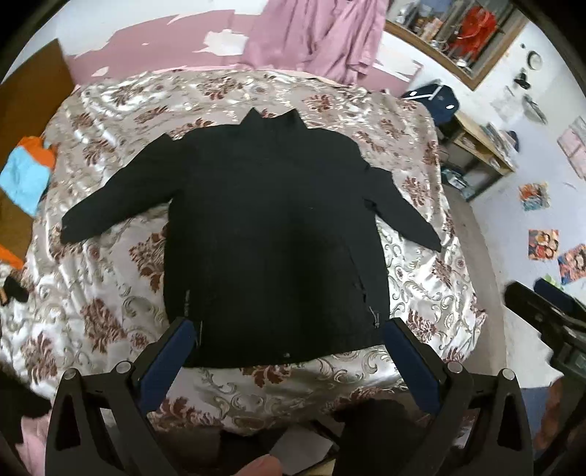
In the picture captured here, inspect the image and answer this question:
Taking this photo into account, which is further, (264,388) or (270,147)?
(270,147)

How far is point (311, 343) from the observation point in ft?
1.517

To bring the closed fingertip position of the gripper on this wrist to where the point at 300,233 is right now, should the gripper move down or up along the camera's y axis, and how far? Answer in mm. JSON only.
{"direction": "up", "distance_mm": 84}

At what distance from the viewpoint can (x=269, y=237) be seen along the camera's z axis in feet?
1.659

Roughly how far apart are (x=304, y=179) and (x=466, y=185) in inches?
89.64

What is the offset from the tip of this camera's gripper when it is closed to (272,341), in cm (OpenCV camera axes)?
(-3.6, 14.4, 31.0)

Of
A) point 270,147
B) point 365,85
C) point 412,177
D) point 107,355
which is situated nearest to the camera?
point 107,355

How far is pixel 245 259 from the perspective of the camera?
471 millimetres

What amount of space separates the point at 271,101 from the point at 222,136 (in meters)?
0.412

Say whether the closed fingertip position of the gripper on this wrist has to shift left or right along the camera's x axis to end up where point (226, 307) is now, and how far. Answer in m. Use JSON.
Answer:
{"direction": "left", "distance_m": 0.125}

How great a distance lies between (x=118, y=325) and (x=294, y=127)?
2.376 feet

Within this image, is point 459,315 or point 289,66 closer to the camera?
point 459,315

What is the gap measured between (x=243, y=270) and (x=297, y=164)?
316 millimetres

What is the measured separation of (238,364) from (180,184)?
0.431m

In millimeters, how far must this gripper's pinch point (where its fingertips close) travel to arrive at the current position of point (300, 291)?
357

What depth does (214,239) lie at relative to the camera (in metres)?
0.461

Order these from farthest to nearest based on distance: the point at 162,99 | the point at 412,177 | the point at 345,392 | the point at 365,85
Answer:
1. the point at 365,85
2. the point at 412,177
3. the point at 162,99
4. the point at 345,392

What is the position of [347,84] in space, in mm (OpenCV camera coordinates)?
(325, -965, 980)

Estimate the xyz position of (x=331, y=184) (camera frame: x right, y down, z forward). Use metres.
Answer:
(0.110, -0.186, 0.570)

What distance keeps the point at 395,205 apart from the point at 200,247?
0.612 metres

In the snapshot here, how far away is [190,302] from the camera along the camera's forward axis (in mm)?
415

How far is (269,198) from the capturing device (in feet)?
1.721

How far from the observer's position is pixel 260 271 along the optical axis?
0.473m

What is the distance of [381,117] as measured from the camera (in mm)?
983

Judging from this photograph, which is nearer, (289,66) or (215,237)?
(215,237)

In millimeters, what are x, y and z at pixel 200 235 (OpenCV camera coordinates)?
(-190, -40, 451)

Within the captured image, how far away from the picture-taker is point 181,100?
0.661 metres
